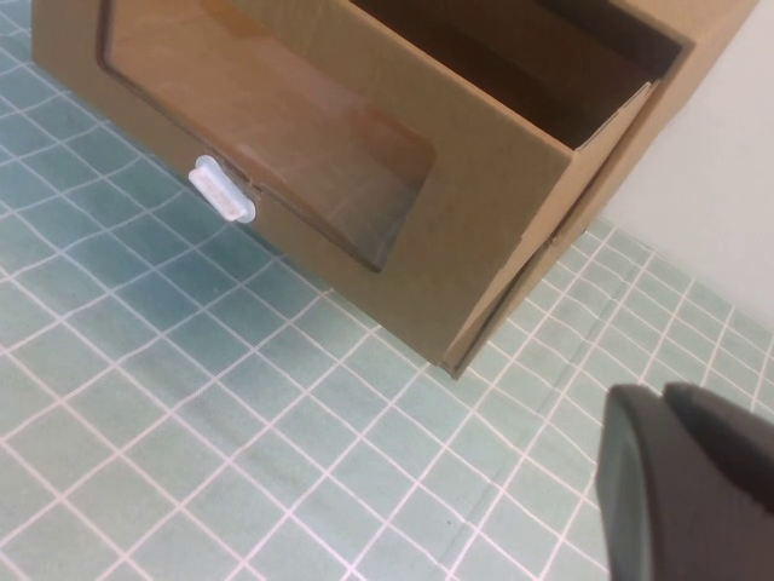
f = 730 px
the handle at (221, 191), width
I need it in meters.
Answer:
0.015 m
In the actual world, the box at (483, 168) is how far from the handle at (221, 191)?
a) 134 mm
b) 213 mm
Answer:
a
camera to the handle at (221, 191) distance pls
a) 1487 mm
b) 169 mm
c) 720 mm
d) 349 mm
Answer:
d
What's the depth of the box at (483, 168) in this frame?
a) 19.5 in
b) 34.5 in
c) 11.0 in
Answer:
c
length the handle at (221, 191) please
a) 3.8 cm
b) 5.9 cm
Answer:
a
